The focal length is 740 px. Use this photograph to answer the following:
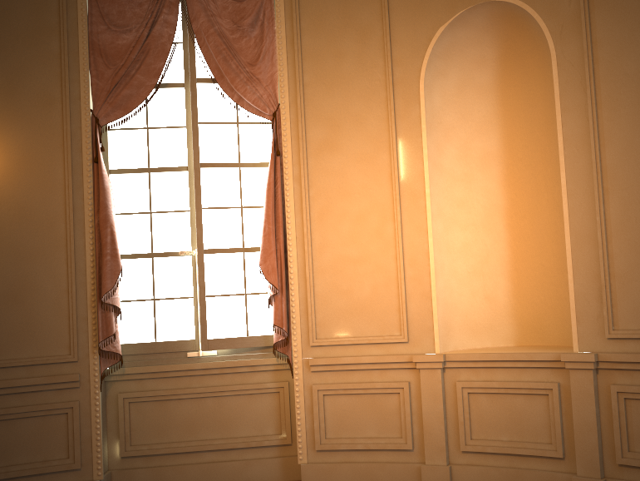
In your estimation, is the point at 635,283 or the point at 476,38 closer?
the point at 635,283

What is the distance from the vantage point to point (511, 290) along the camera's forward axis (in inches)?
196

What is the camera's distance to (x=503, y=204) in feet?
16.5

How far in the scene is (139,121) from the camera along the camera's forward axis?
5.56 metres

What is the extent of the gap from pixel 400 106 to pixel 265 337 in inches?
74.9

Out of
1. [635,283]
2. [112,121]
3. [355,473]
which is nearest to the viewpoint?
[635,283]

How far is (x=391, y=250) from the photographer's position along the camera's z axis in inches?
196

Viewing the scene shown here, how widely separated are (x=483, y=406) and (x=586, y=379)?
738mm

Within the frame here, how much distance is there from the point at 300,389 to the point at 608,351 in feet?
6.89

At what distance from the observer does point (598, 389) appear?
4.14m

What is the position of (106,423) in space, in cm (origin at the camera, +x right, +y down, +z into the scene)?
(-150, 130, 539)

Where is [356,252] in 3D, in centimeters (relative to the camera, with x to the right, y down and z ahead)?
(26, 8, 507)

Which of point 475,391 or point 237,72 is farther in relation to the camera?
point 237,72

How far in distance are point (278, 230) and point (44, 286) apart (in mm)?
1588

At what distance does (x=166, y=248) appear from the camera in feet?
18.0

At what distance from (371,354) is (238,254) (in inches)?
48.4

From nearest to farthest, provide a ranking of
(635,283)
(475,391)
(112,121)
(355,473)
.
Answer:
(635,283) → (475,391) → (355,473) → (112,121)

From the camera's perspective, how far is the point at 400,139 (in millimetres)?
4990

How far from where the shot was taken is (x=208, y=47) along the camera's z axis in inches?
212

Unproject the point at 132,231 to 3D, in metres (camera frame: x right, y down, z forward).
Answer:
(-1.35, -0.06, 5.50)

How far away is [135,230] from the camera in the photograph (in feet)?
18.0

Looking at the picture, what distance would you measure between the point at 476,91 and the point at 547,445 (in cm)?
244

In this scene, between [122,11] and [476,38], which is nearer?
[476,38]
